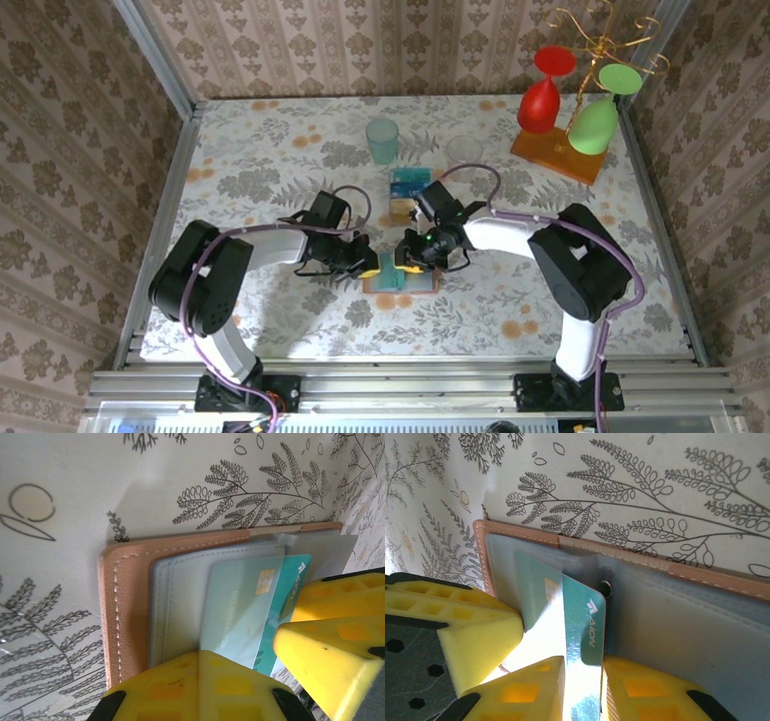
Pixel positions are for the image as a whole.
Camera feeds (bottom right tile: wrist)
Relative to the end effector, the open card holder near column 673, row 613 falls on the right.
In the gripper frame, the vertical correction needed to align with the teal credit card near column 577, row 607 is 1 inch up.
